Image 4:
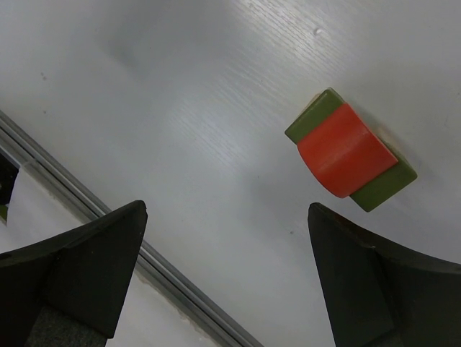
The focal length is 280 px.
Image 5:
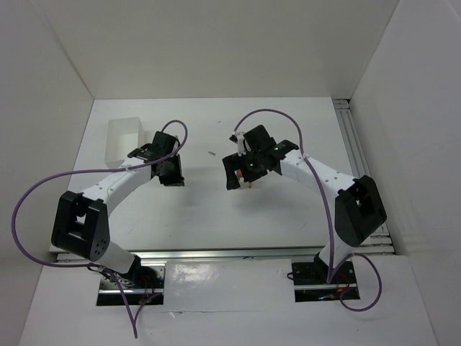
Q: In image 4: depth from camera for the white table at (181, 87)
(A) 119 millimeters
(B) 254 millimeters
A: B
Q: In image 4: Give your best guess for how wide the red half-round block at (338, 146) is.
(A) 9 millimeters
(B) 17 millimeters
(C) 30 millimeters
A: C
